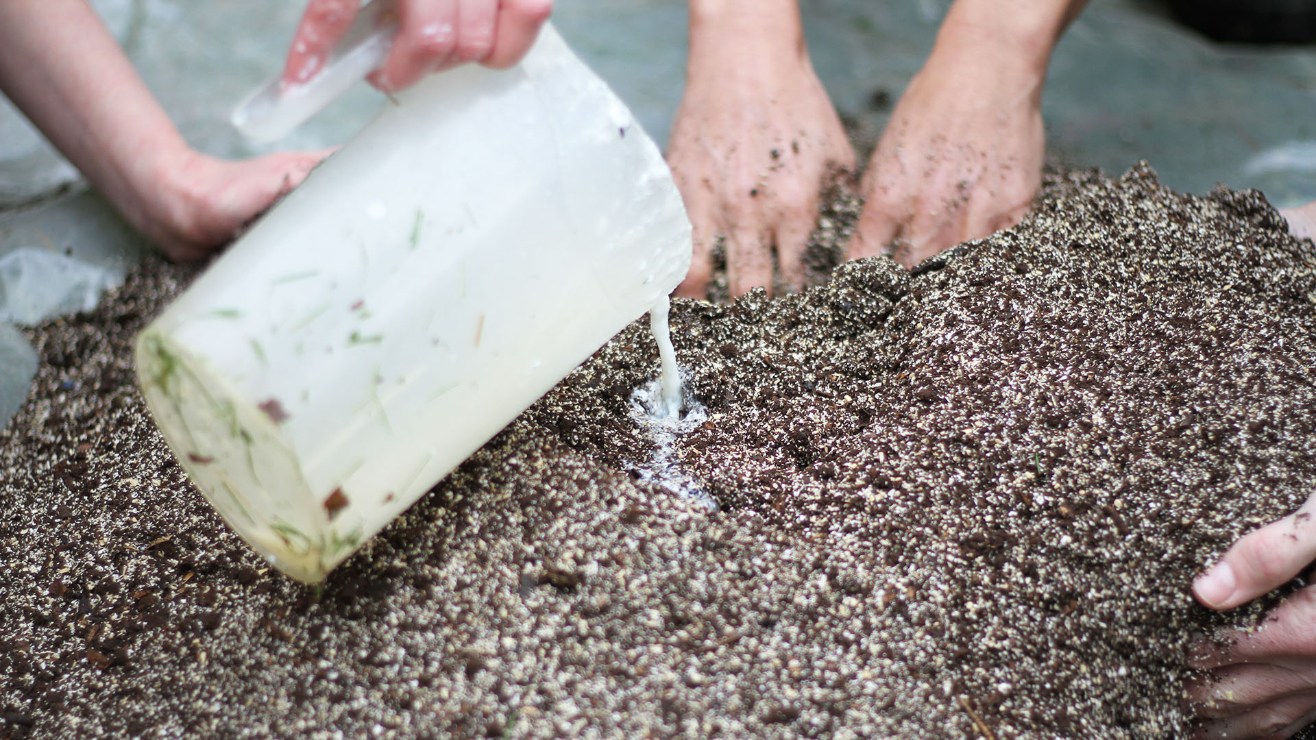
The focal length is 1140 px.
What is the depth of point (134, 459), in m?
0.588
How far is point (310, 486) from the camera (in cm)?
43.0
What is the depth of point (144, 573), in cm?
53.1
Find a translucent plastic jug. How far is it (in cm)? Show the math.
Location: (413, 303)
Endpoints: (197, 481), (630, 117)
Apparent size = √((630 - 197)² + (481 - 117)²) = 566 px
Physical size ≈ 22.0 cm
Distance = focal length · physical size / apparent size = 1140 · 22.0 / 566 = 44.3 cm
